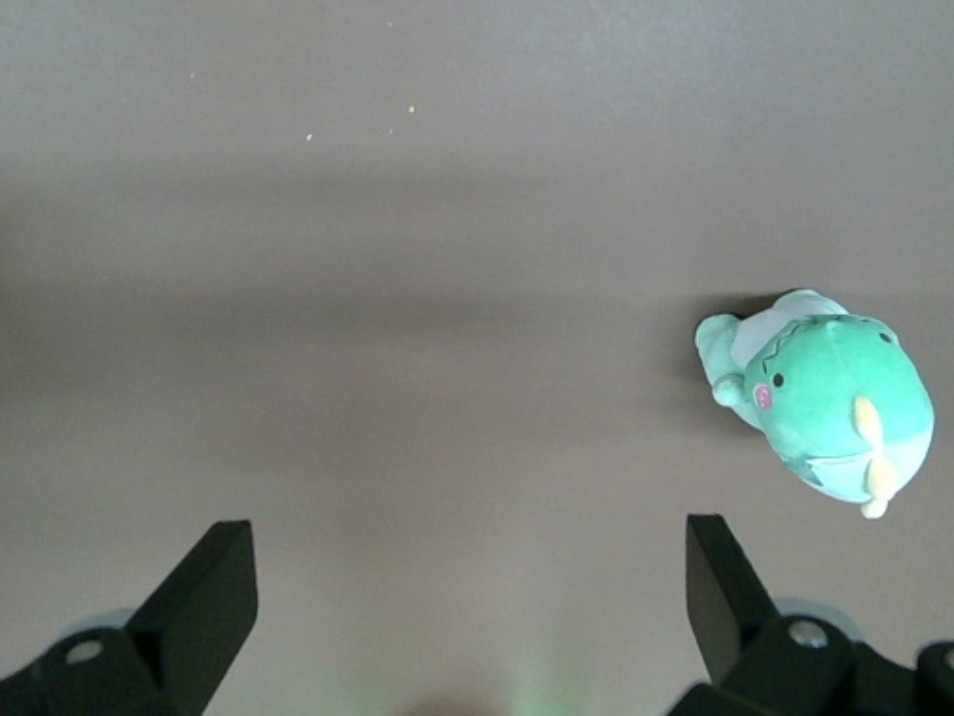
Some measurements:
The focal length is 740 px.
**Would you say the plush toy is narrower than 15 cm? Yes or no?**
yes

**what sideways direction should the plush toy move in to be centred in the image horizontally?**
left

